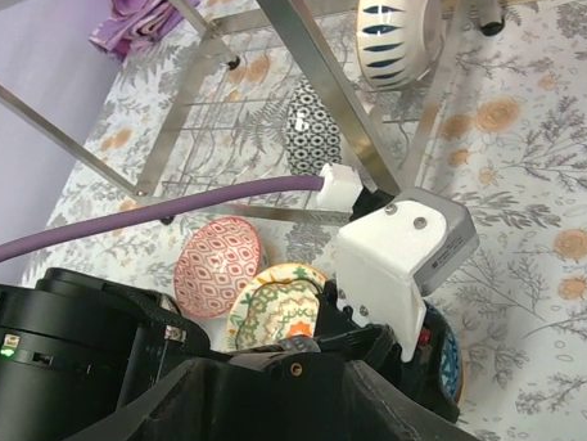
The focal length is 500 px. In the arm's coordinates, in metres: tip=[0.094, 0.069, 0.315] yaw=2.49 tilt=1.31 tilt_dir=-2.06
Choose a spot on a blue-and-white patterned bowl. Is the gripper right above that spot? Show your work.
Blue-and-white patterned bowl: at (397, 10)
Where the gripper would land: (282, 360)
Gap right in the image ≈ 0.003 m
Gap up in the image ≈ 0.358 m
Image right, in the arm's axes = (cos(yaw), sin(yaw)) = (cos(2.49), sin(2.49)) = (-0.795, 0.606)
Image up, in the arm's axes = (-sin(yaw), cos(yaw)) = (-0.606, -0.795)
Move = gap right × image right + gap up × image up = 0.003 × (-0.795, 0.606) + 0.358 × (-0.606, -0.795) = (-0.219, -0.283) m
New position = tip + move = (0.094, 0.069) + (-0.219, -0.283) = (-0.125, -0.214) m
Distance to move = √((-0.219)² + (-0.283)²) = 0.358 m
Lined up (within 0.02 m)? 0.358 ≥ 0.02, so no
